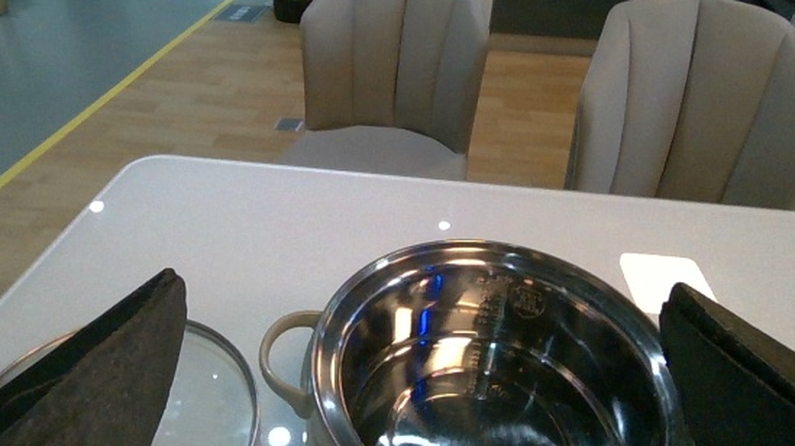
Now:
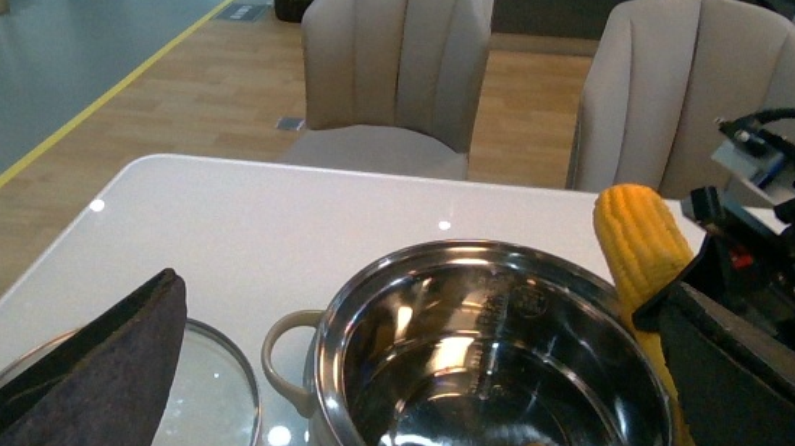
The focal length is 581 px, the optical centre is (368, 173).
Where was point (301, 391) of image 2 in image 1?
[299, 392]
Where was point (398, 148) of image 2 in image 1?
[397, 148]
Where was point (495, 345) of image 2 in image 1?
[493, 345]
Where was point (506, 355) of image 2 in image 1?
[503, 355]
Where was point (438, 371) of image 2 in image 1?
[436, 371]
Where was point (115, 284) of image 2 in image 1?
[113, 285]
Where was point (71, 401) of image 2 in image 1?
on the gripper
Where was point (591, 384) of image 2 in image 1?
[588, 384]
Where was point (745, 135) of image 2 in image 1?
moved
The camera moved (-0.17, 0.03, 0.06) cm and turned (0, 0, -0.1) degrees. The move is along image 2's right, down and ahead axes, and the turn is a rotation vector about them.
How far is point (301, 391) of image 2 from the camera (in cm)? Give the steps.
Match in image 1: (299, 392)
Lens distortion: small
Without the rotation = (299, 392) rotated by (0, 0, 0.1) degrees = (299, 392)
Parallax in x = 299 - 301 = -2 px, too small to triangulate
Depth ≈ 36.0 cm
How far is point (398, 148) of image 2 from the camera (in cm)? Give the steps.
Match in image 1: (397, 148)
Lens distortion: small
Without the rotation = (397, 148) rotated by (0, 0, 0.1) degrees = (397, 148)
Parallax in x = 397 - 398 = -1 px, too small to triangulate
Depth ≈ 152.9 cm
